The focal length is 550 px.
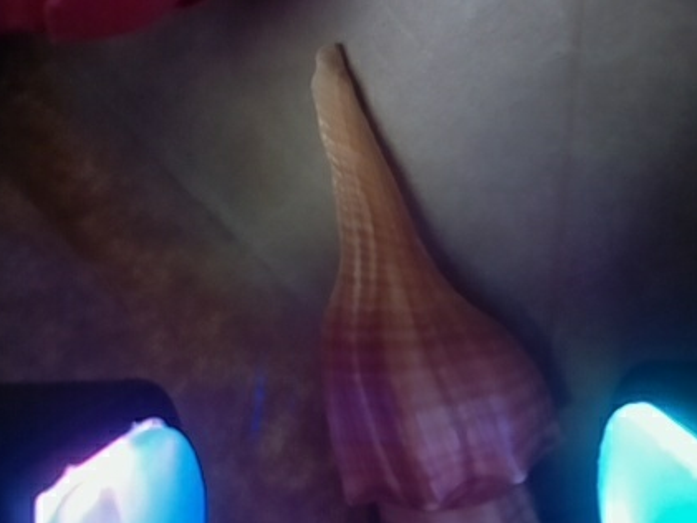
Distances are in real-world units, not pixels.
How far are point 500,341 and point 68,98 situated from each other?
0.077 metres

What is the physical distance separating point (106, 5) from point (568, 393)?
3.17 inches

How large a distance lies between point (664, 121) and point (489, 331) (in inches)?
1.37

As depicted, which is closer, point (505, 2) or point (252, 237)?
point (505, 2)

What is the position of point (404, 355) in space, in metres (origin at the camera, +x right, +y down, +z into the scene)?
(0.007, 0.012, 0.068)

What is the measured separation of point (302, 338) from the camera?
0.306 ft

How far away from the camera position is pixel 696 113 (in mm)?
63

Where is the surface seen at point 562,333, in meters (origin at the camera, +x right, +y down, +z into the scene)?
(0.032, 0.011, 0.081)

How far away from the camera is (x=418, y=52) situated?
0.235 ft

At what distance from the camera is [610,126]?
6.7cm

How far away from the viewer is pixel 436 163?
7.7 centimetres

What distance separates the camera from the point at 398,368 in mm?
68

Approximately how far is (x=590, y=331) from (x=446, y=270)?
2.3 centimetres

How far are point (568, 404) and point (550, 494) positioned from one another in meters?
0.015

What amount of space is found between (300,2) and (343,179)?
0.083 feet

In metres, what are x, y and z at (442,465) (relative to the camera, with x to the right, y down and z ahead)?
(0.011, 0.025, 0.066)

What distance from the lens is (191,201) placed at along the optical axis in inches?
3.58

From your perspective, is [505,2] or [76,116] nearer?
[505,2]

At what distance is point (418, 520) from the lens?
0.071 metres

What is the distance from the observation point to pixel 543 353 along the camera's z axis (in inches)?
3.26
